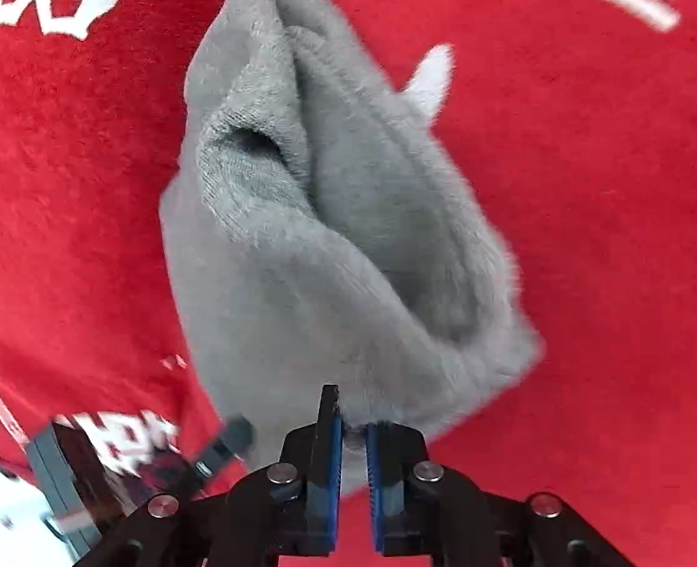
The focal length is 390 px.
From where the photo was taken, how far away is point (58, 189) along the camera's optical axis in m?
0.284

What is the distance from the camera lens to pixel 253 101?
11.6 centimetres

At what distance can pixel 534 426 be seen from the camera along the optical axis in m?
0.107

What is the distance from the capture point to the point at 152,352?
0.545 m

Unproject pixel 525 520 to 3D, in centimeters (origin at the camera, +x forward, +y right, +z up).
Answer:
(6.3, 3.7, -4.8)

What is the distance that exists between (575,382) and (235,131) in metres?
0.130

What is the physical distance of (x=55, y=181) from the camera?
0.277 metres

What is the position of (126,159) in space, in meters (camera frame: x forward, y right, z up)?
(0.310, -0.210, 0.119)

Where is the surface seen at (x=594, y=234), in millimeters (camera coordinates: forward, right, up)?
(85, 64, 13)

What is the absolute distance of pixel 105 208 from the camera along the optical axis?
1.087 ft

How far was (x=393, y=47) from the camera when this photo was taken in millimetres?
127

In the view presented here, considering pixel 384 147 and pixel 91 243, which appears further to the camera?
pixel 91 243

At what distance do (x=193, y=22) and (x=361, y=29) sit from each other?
0.207m

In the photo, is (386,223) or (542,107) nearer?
(542,107)

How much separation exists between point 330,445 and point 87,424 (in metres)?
0.787

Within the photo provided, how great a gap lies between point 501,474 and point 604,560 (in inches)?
2.95

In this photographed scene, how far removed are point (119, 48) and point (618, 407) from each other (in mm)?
373

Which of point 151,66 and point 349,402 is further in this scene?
point 151,66

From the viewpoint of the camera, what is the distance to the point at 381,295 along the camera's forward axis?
0.353ft

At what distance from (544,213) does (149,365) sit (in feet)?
2.023

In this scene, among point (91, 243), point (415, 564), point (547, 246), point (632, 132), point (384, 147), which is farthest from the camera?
point (91, 243)

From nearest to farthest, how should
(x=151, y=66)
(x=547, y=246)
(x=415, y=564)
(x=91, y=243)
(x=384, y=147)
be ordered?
(x=547, y=246)
(x=384, y=147)
(x=415, y=564)
(x=151, y=66)
(x=91, y=243)

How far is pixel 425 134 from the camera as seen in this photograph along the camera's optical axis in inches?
4.64
